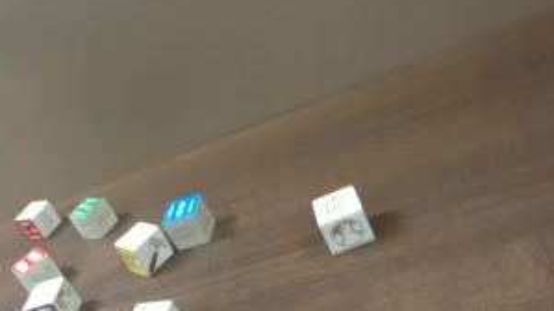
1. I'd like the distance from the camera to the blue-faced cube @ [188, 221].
47.3 centimetres
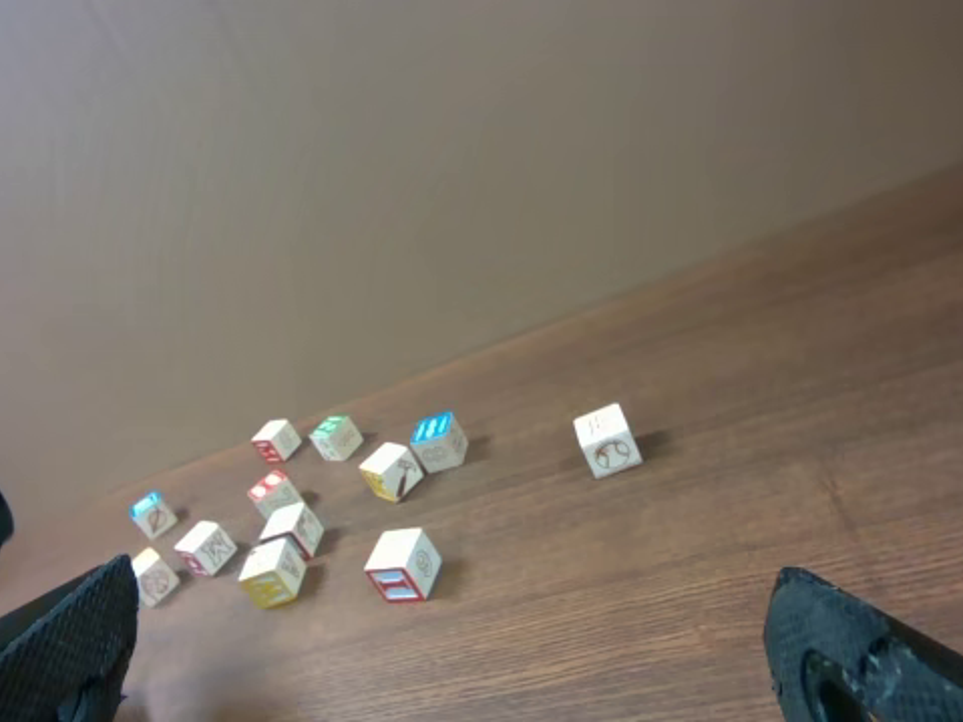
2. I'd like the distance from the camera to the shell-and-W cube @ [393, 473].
47.3 centimetres
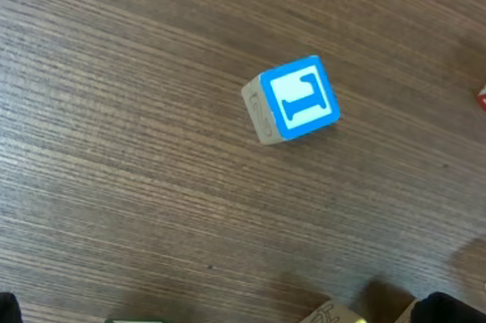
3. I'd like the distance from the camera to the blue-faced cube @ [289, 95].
18.0 centimetres
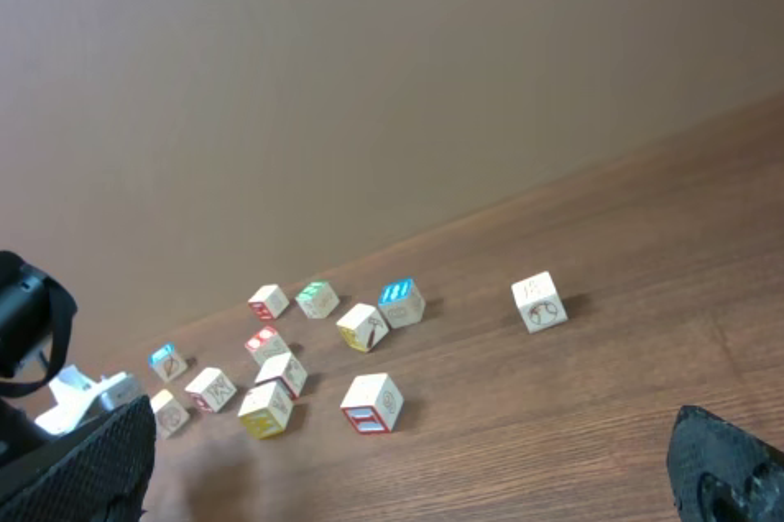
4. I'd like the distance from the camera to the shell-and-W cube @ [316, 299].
56.9 centimetres
